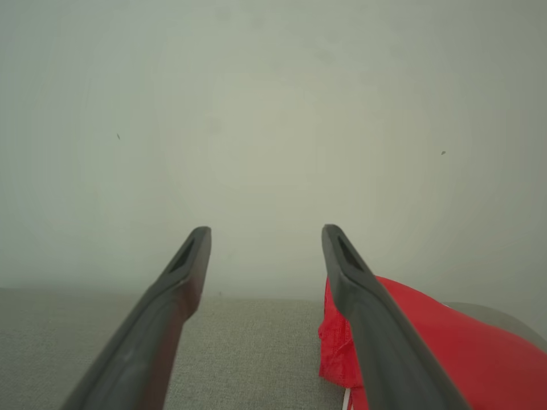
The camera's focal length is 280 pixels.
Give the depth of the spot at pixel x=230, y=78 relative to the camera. 43.2 cm.
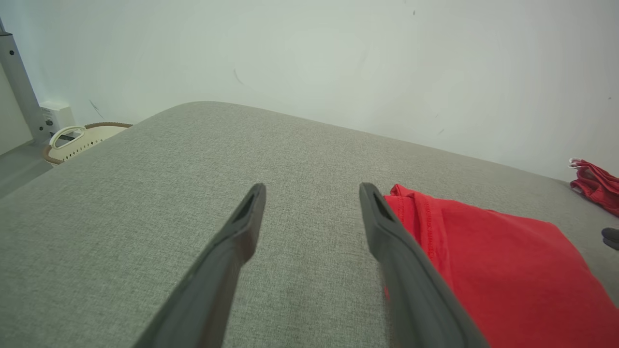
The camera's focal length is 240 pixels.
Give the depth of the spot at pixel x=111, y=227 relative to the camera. 19.4 cm.
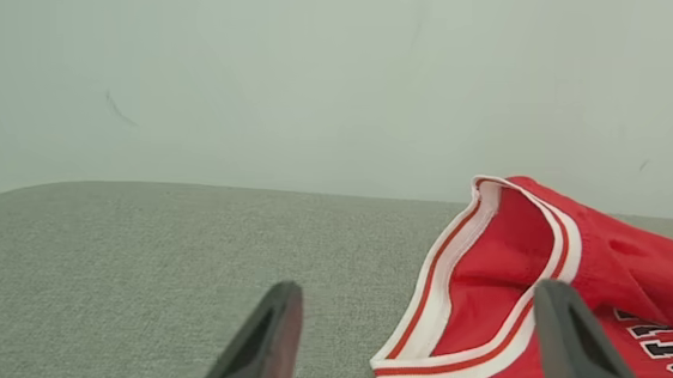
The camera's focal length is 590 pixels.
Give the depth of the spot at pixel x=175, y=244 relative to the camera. 37.3 cm.
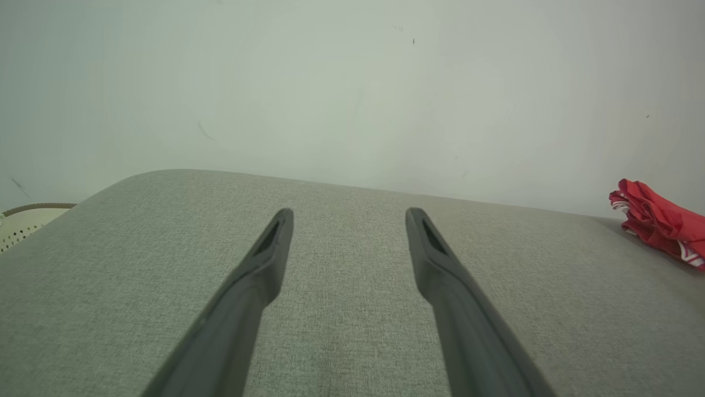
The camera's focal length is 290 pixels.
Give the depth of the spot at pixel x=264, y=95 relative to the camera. 52.5 cm.
